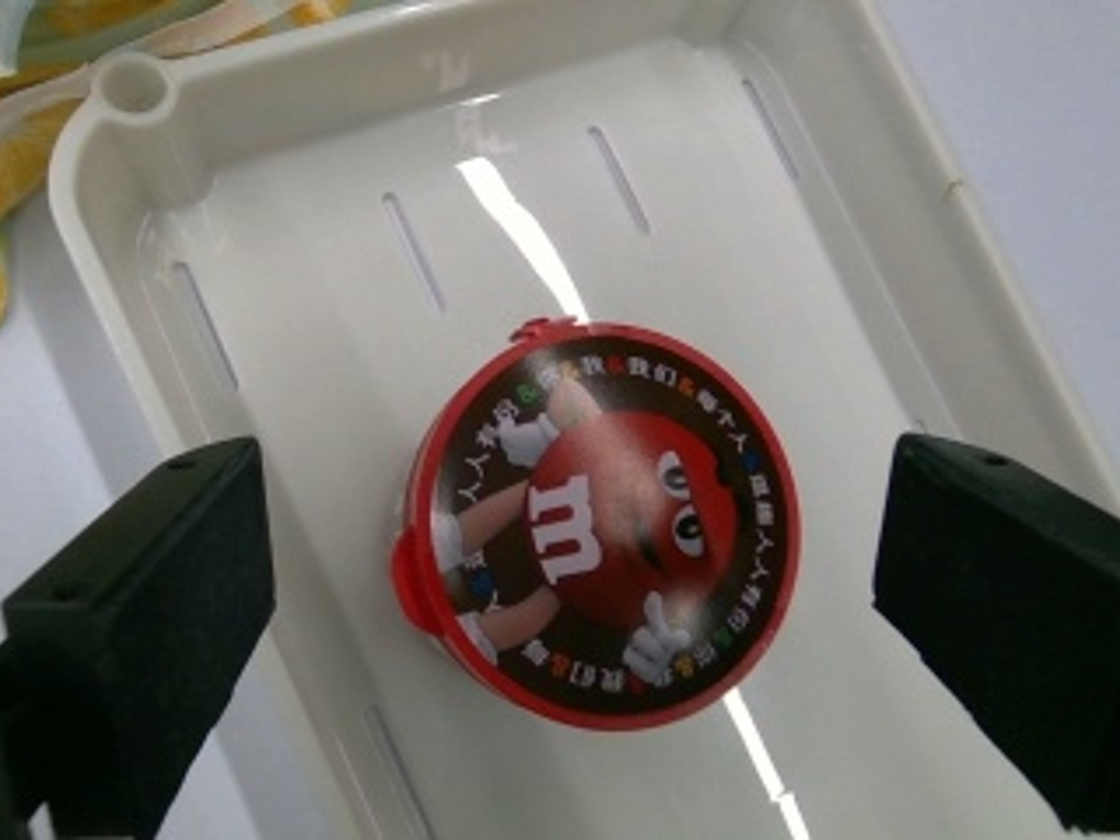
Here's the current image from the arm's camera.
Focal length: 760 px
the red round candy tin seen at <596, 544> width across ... 0.063 meters
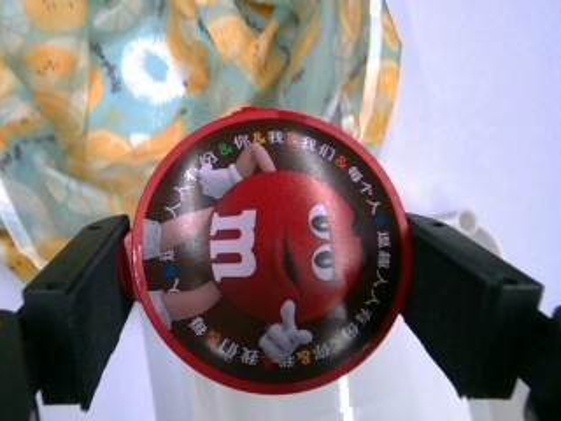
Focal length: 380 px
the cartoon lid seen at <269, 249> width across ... 0.063 meters
